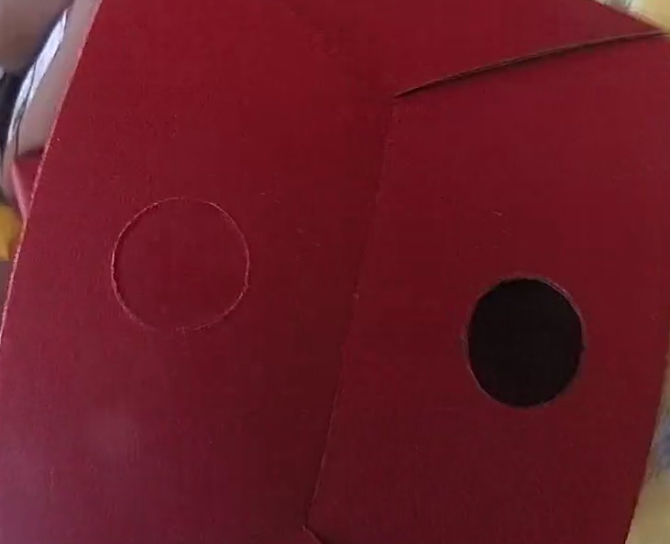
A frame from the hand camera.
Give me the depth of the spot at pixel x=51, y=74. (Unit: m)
It's about 1.110 metres away.
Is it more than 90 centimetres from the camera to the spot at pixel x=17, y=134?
Yes
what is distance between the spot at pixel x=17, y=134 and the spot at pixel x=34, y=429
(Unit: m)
About 1.359 metres apart.
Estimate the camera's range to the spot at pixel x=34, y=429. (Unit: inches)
2.7 inches or so.
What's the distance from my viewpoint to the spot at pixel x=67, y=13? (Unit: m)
I'd estimate 1.218 metres.
